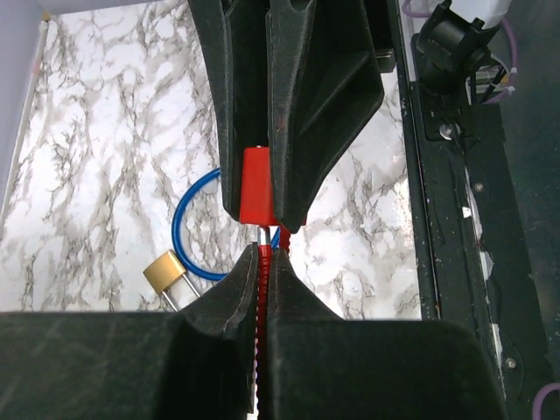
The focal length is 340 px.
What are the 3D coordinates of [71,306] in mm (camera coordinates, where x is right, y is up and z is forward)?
(-343, -150, 552)

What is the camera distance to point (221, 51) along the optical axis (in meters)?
0.131

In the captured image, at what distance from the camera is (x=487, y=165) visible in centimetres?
50.9

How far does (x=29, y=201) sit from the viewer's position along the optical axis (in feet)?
2.030

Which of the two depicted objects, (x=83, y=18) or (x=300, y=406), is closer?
(x=300, y=406)

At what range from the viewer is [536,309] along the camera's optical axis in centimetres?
45.0

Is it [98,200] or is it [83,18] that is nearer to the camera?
[98,200]

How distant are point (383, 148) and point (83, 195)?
0.523 meters

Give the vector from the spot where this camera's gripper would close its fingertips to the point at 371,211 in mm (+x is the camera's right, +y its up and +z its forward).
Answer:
(141, 23, 371)

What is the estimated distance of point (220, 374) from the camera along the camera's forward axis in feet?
0.171

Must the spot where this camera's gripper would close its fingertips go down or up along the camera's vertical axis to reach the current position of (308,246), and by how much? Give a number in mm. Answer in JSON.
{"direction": "down", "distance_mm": 30}

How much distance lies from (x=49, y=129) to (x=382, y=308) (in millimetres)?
685

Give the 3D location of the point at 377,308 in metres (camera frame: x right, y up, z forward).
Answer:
(0.134, -0.133, 0.482)

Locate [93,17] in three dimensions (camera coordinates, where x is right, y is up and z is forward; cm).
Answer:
(-40.2, 41.8, 71.9)

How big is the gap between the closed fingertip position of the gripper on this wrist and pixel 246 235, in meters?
0.393

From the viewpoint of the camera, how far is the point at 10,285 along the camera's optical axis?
579mm

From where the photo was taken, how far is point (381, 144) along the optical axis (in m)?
0.546

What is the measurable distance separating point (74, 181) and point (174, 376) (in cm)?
69.1

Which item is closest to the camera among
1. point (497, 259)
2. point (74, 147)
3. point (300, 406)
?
point (300, 406)

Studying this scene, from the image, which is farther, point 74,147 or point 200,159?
point 74,147

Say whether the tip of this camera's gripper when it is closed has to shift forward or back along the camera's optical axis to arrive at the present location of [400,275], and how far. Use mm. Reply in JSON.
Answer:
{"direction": "forward", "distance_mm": 340}

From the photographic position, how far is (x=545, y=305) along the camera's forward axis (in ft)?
1.476

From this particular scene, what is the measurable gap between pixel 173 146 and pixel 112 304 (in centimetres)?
28.1

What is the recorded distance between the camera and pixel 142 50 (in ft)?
2.210

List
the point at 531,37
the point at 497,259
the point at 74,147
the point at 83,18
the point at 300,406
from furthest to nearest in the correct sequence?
the point at 83,18 > the point at 74,147 > the point at 531,37 > the point at 497,259 > the point at 300,406

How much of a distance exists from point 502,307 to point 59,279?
0.678 metres

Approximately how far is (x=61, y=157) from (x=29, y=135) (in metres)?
0.097
